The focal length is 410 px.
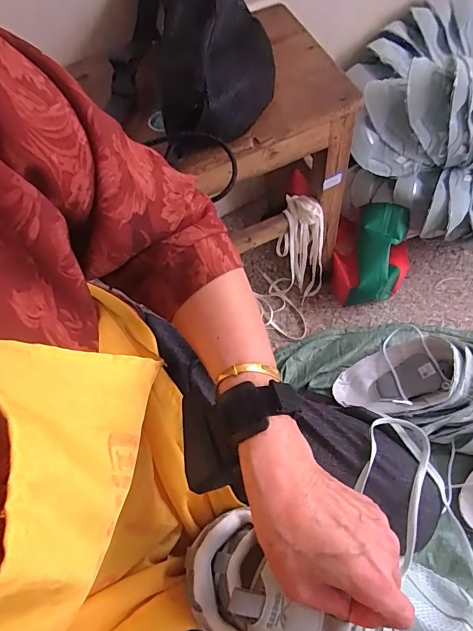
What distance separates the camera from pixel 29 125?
215 mm

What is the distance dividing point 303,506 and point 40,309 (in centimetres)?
18.6

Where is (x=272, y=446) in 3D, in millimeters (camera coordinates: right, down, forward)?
(23, 81, 245)

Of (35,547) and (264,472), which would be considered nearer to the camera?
(35,547)

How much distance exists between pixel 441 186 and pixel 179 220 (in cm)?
63.1

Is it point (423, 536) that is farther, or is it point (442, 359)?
point (442, 359)

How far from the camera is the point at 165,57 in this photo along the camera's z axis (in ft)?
1.713

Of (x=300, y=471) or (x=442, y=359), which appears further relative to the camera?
(x=442, y=359)

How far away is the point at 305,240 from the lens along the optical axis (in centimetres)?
74.3

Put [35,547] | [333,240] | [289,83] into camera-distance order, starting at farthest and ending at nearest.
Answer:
1. [333,240]
2. [289,83]
3. [35,547]

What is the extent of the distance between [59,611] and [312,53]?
0.628 m

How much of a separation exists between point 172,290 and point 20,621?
19.3cm

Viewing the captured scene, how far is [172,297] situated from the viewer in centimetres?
29.3

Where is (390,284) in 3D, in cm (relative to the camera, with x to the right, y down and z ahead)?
(31.8, -6.0, 81.5)

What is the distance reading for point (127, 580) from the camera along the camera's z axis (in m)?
0.317

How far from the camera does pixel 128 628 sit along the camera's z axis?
29.9cm

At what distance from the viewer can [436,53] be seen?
0.770 meters

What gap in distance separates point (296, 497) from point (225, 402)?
0.074 metres

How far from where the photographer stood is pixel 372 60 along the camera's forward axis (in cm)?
79.8

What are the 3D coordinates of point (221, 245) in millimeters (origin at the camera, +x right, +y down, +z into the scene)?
(-8, -47, 300)

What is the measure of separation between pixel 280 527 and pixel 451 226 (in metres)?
0.722

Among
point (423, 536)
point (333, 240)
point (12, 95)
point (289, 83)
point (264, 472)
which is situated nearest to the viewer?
point (12, 95)

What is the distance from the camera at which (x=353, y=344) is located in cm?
78.2
